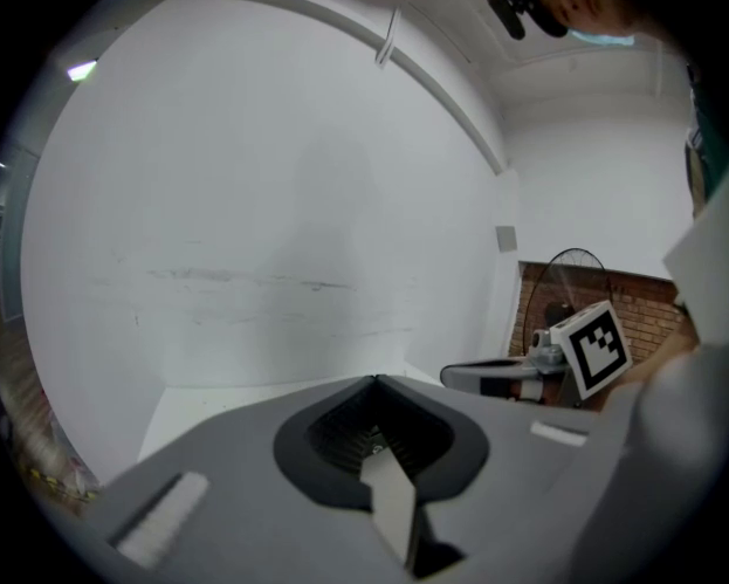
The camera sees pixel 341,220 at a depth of forty-seven centimetres.
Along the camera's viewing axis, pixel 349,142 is forty-four centimetres out.
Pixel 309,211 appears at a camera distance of forty-two centimetres.
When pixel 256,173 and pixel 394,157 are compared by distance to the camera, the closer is pixel 256,173.
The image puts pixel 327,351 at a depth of fifty centimetres.
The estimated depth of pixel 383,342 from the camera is sixty-two centimetres.
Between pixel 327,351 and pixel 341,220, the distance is thirty-eight centimetres.
